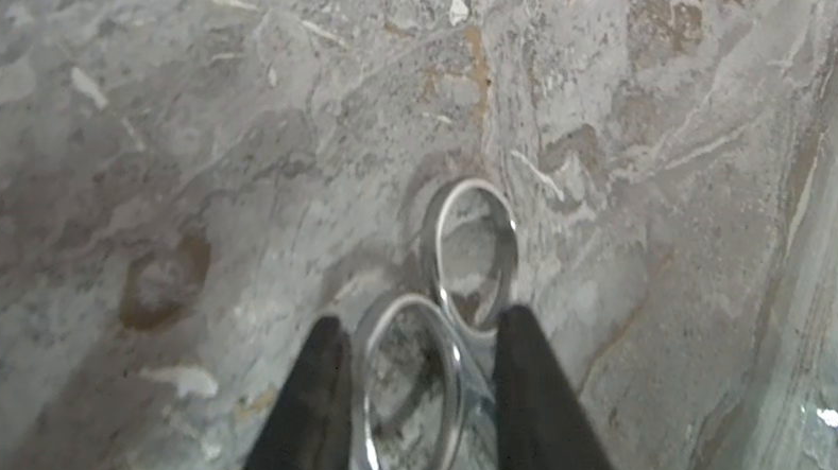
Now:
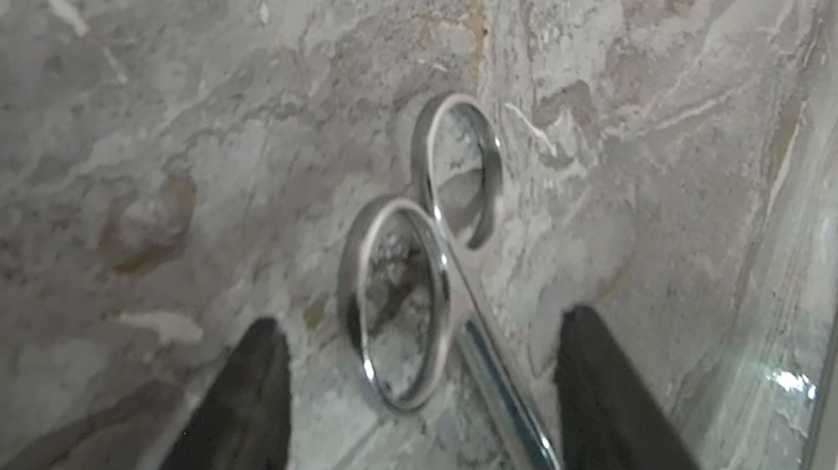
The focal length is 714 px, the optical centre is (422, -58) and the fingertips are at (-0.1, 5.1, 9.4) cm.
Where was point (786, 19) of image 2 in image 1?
[799, 51]
